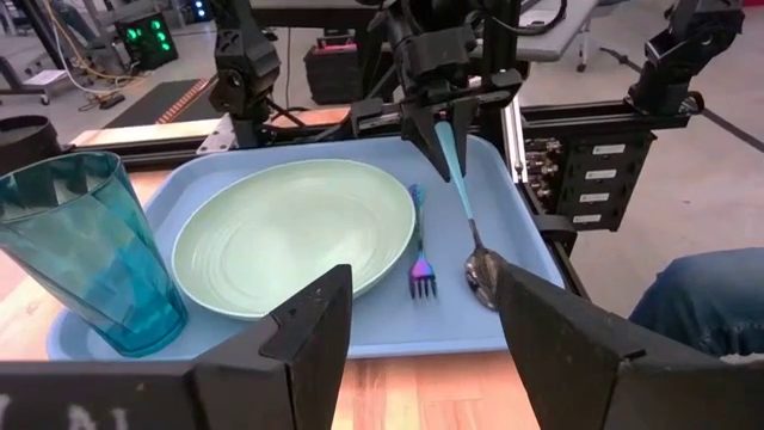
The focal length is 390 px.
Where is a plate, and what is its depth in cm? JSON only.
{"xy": [316, 214], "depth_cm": 45.5}
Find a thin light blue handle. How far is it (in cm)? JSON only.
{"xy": [444, 130], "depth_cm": 40.8}
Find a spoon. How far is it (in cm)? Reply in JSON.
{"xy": [479, 280], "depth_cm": 35.2}
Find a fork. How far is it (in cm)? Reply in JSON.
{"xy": [423, 286], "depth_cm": 36.0}
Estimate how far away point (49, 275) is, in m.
0.255
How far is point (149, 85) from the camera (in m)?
3.832
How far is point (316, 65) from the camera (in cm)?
273.3
